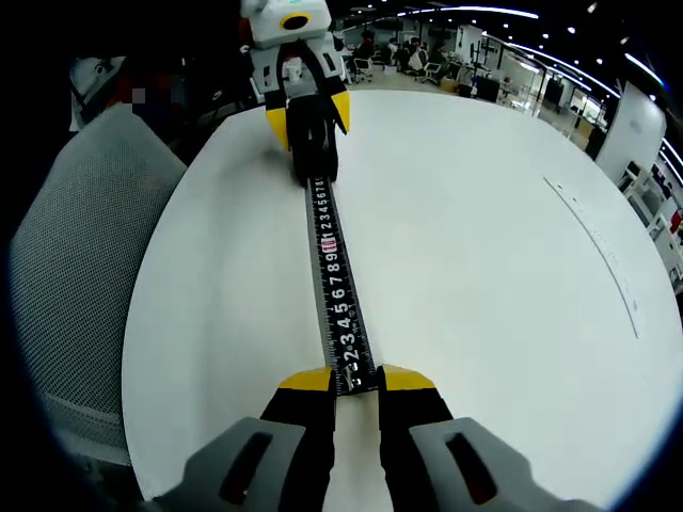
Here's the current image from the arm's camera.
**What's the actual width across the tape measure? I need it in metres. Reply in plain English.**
Maybe 0.024 meters.

